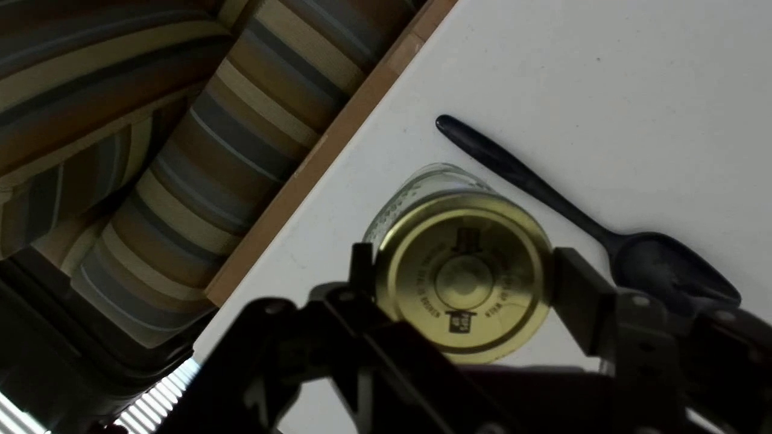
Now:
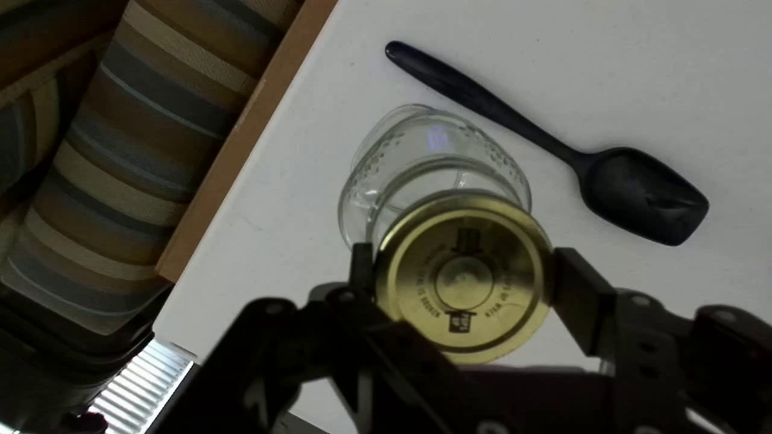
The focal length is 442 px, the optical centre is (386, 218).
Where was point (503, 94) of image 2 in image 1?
[540, 170]
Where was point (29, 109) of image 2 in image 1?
[126, 140]
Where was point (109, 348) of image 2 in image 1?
[145, 363]
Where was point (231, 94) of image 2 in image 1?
[296, 145]
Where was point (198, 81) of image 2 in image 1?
[269, 130]
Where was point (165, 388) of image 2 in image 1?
hidden
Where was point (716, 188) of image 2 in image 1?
[751, 283]
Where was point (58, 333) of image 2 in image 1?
[104, 341]
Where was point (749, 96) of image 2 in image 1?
out of view
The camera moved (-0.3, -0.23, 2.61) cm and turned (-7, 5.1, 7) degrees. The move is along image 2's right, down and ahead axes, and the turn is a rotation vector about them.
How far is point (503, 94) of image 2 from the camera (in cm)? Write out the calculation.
Same point in image 1: (540, 170)
Lens distortion: small
With the camera's turn undone = (540, 170) rotated by (7, -5.1, -7) degrees = (490, 100)
Disparity in x = 490 - 503 = -13 px
Pixels from centre = 490 - 386 = 104 px
Depth = (focal length × move right - pixels from centre × move ahead) / disparity = (442 × (-0.3) - 104 × 2.61) / (-13) = (-132.6 - 271.44) / (-13) = -404.04 / (-13) = 31.1 cm
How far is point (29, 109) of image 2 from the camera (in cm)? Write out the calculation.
Same point in image 1: (126, 140)
Lens distortion: small
With the camera's turn undone = (126, 140) rotated by (7, -5.1, -7) degrees = (50, 114)
Disparity in x = 50 - 29 = 21 px
Pixels from centre = 50 - 386 = -336 px
Depth = (focal length × move right - pixels from centre × move ahead) / disparity = (442 × (-0.3) - (-336) × 2.61) / 21 = (-132.6 - (-876.96)) / 21 = 744.36 / 21 = 35.4 cm
